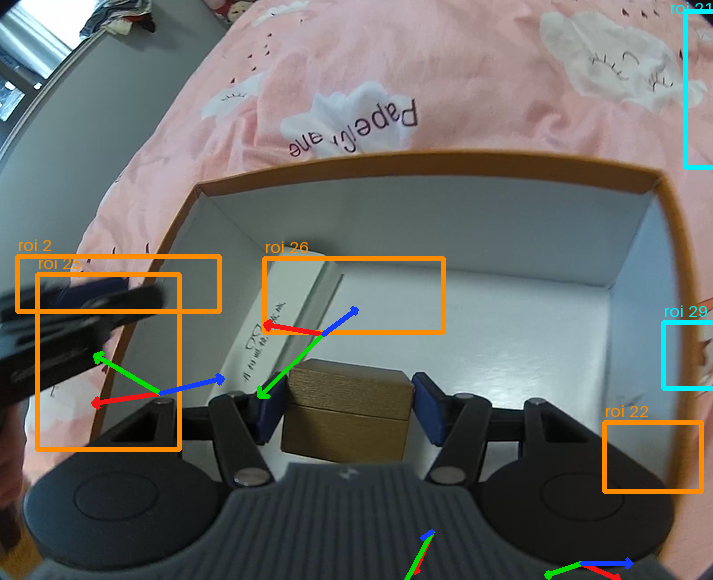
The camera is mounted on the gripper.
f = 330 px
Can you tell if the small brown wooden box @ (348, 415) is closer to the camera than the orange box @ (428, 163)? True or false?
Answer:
True
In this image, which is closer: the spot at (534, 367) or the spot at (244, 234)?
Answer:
The spot at (534, 367)
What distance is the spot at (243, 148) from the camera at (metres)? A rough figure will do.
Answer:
0.33m
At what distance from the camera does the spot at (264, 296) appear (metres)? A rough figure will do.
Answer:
0.26m
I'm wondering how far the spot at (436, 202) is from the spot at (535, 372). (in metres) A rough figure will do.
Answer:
0.12m
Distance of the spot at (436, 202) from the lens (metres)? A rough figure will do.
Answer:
0.17m
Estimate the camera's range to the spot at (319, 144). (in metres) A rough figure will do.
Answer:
0.30m
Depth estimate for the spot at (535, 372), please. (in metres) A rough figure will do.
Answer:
0.18m
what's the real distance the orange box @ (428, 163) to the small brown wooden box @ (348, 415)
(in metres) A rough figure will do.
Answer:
0.12m
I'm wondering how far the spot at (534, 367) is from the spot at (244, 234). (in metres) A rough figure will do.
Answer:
0.24m
